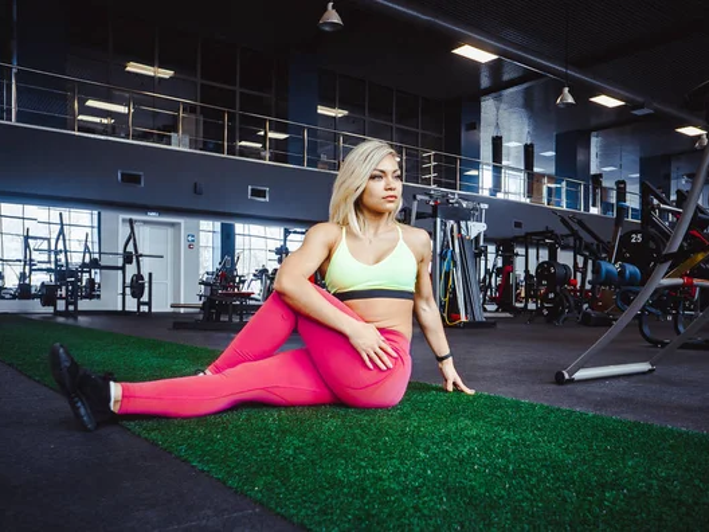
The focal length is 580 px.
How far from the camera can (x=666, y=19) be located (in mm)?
9964

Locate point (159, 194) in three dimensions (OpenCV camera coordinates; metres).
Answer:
(-3.32, -1.22, 9.94)

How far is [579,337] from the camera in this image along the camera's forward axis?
5.71m

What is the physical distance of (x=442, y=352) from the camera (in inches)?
81.6

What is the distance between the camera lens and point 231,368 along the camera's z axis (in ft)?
5.97

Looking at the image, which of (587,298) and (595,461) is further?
(587,298)

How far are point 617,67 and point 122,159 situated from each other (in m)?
9.92

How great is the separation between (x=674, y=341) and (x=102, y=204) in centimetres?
896

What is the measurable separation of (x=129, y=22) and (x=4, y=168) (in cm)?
454

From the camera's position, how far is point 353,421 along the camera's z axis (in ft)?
5.93

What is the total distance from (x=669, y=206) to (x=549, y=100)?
11381 millimetres

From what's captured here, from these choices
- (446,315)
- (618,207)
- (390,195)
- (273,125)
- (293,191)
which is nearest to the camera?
(390,195)

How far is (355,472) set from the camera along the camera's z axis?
51.2 inches

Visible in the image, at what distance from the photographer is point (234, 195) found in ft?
34.9

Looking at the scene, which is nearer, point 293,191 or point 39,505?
point 39,505

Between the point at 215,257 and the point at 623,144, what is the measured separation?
41.3 ft

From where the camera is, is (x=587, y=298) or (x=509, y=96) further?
(x=509, y=96)

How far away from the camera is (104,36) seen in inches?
456

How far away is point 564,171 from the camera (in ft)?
54.5

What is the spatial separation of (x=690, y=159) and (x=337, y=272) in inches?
824

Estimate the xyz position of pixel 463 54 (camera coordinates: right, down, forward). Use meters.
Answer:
(2.09, -4.03, 11.04)

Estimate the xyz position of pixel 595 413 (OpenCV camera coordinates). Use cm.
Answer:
(87, 53, 208)

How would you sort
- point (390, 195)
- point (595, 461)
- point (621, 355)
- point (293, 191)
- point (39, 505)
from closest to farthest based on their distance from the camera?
1. point (39, 505)
2. point (595, 461)
3. point (390, 195)
4. point (621, 355)
5. point (293, 191)
